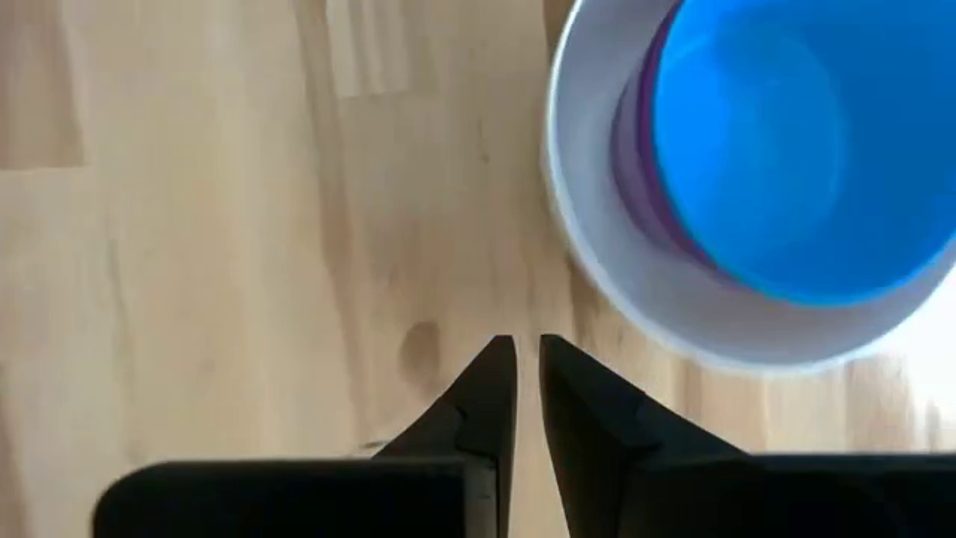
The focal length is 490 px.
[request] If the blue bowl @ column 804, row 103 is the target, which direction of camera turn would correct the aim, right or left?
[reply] right
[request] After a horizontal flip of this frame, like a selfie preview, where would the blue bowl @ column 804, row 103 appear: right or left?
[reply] left
